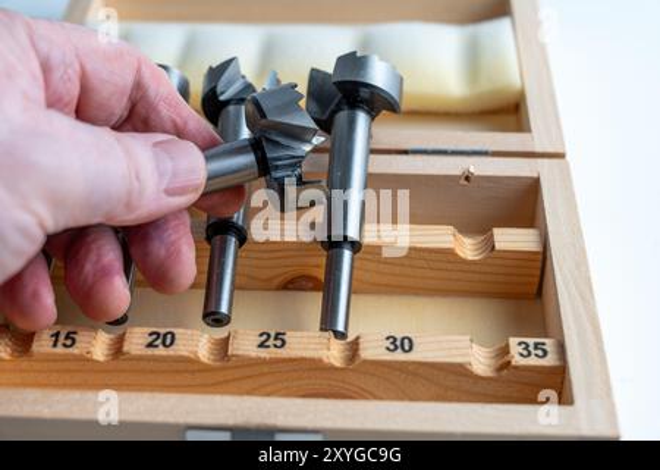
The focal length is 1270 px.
1. Work out how long the forstner drill bit at column 348, row 163 is.
[1] 8.6 centimetres
[2] 13.0 centimetres
[3] 3.8 centimetres
[4] 5.7 centimetres
[1]
